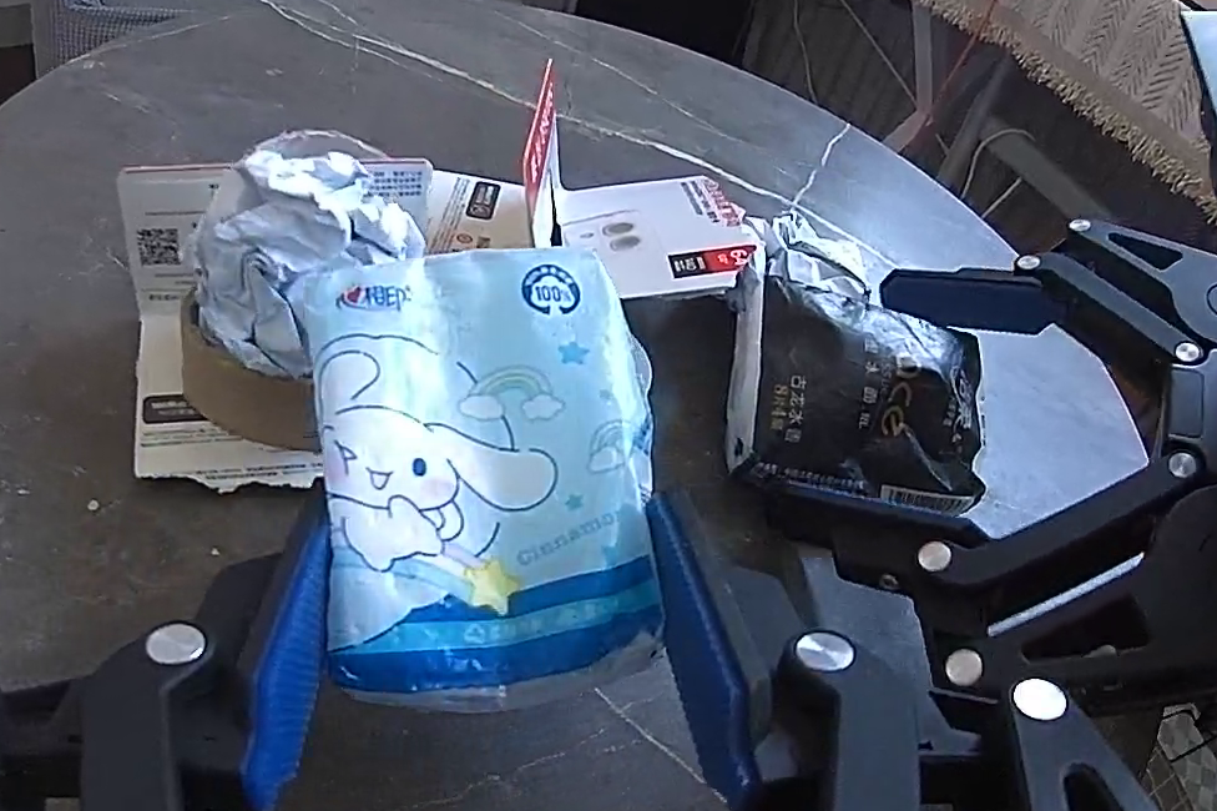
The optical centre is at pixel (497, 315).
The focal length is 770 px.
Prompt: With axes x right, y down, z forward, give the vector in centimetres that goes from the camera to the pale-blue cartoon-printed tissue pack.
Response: -0.2, 1.8, 12.2

